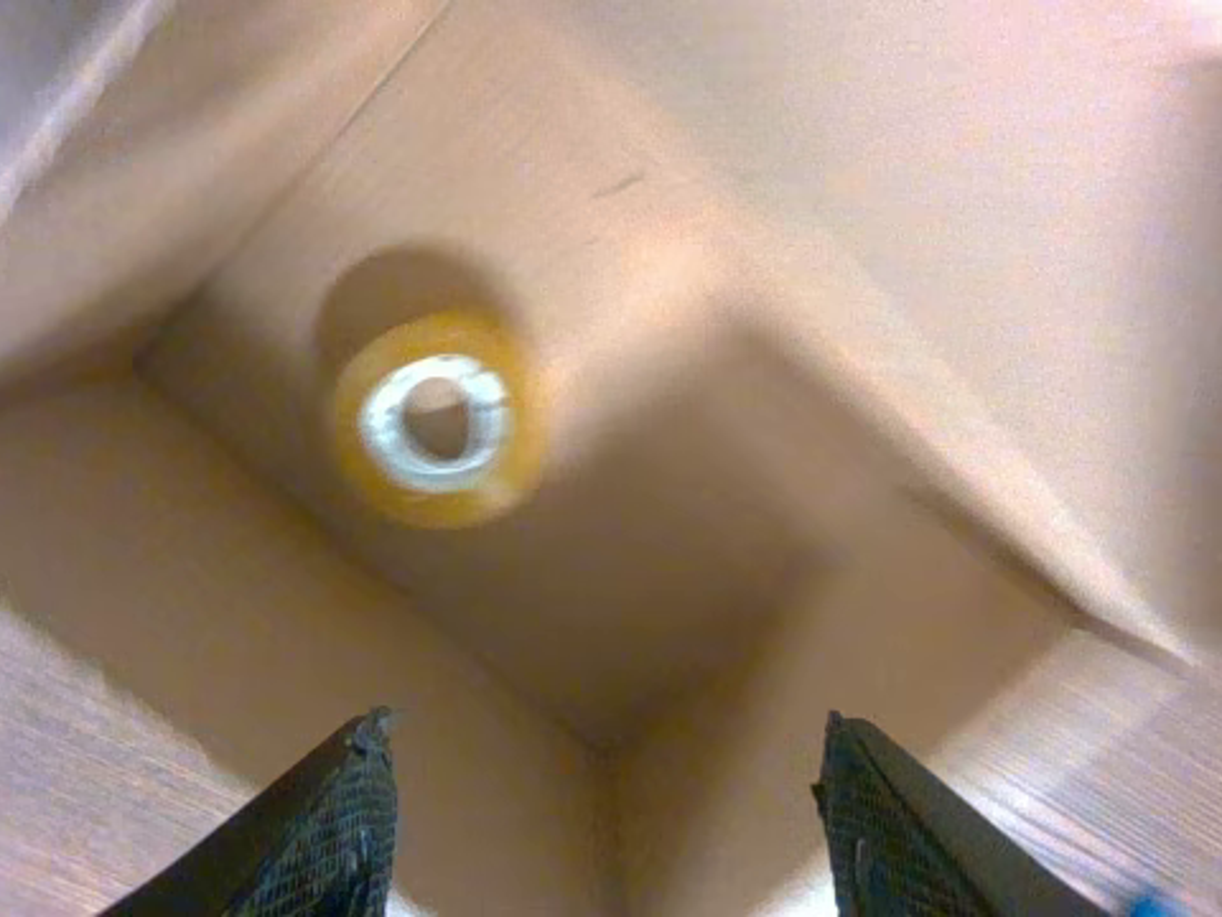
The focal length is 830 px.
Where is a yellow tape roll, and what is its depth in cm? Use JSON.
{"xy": [431, 492], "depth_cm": 22.0}
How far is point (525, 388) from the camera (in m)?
0.219
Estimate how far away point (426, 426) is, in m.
0.226
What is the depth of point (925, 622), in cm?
19.7
